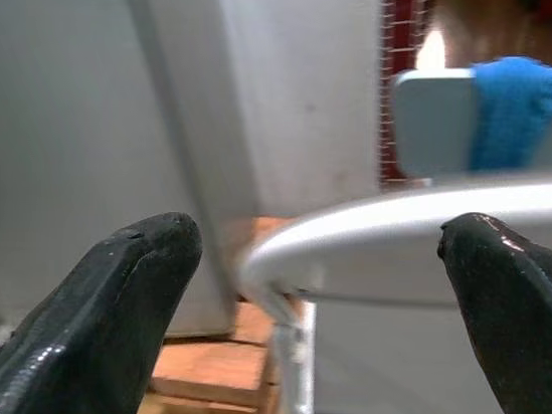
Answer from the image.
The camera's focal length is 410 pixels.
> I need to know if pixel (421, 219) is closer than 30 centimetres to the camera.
yes
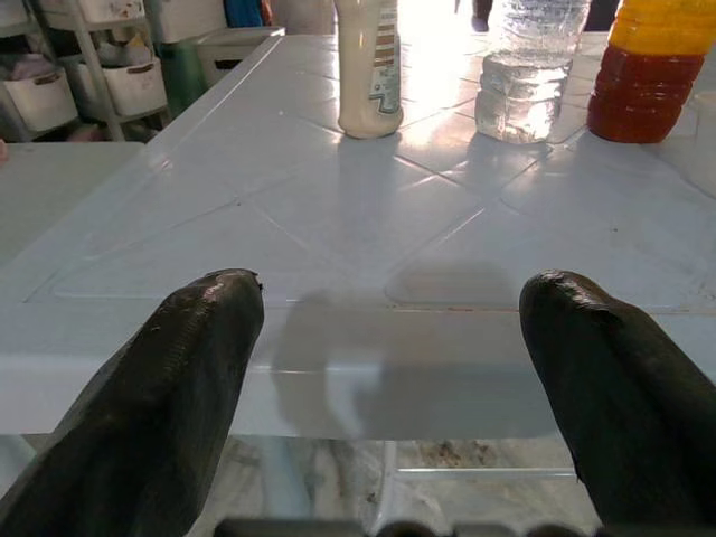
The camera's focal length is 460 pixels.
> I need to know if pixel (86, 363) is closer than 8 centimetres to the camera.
no
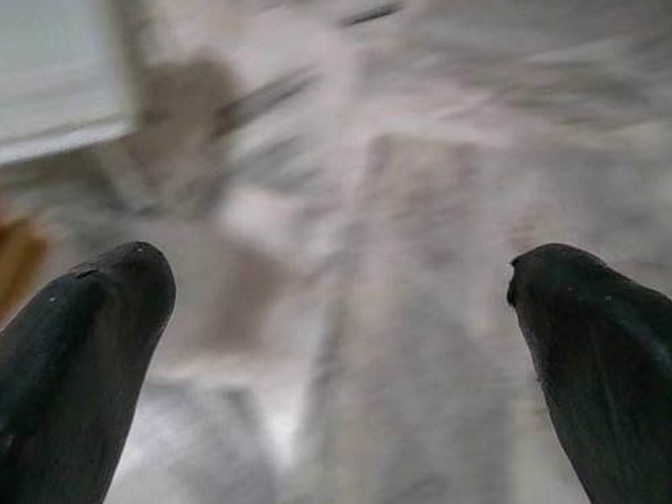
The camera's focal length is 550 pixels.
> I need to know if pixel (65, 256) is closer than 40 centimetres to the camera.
no
